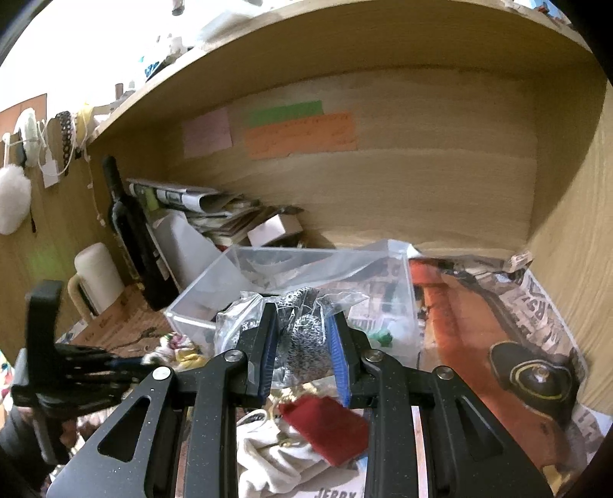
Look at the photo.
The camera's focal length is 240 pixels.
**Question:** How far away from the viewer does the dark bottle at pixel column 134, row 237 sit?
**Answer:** 327 mm

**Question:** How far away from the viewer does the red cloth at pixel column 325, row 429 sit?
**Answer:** 136 mm

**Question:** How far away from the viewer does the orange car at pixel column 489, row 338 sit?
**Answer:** 208 mm

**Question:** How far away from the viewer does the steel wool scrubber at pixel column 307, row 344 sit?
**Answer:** 108 mm

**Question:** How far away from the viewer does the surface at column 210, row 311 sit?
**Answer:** 296 mm

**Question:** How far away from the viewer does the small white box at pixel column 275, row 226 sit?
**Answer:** 383 mm

